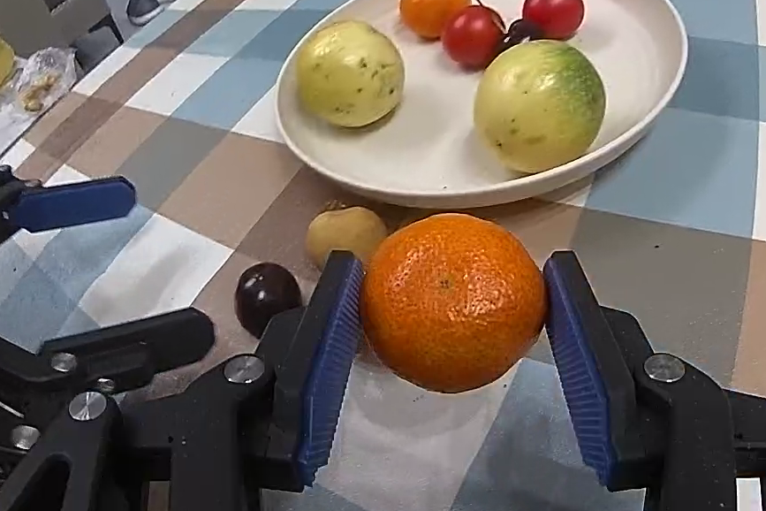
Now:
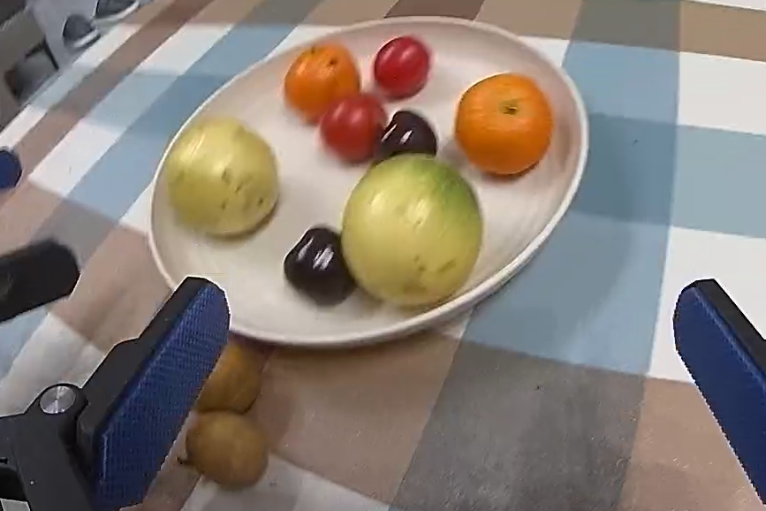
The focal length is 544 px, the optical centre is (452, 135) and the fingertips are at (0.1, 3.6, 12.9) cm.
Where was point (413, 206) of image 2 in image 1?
[549, 78]
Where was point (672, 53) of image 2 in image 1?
out of view
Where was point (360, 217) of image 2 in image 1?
[496, 92]
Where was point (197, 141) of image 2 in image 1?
[330, 37]
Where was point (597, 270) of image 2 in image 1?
[699, 153]
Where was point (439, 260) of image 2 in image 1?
[571, 125]
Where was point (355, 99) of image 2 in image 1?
[475, 11]
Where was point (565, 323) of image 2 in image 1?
[676, 194]
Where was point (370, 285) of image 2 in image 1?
[505, 151]
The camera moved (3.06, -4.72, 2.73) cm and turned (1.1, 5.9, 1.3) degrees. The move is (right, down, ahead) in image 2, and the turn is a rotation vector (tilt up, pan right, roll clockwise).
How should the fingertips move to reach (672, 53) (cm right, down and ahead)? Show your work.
Match in image 1: out of view, so can't triangulate
Depth ≈ 33.7 cm
Right of the camera ≈ 14.6 cm
Down from the camera ≈ -5.4 cm
Offset = (right, down, depth) - fingertips = (14.6, -5.4, 33.7) - (0.1, 3.6, 12.9) = (14.5, -9.0, 20.8) cm
If I closed now, would that point be between the fingertips? no
